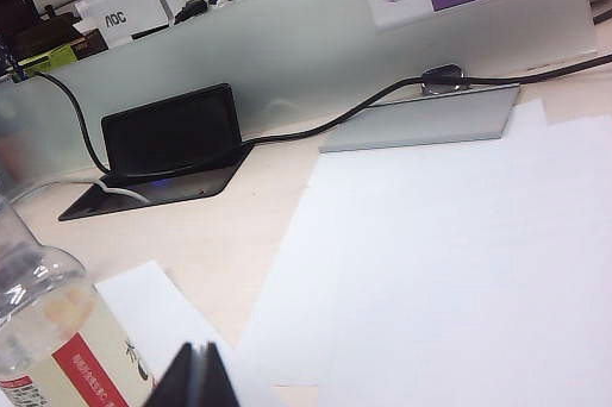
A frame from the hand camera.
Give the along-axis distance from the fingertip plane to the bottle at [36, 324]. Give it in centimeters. 11 cm
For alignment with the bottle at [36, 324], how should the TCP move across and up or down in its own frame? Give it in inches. 4 in left, 5 in down
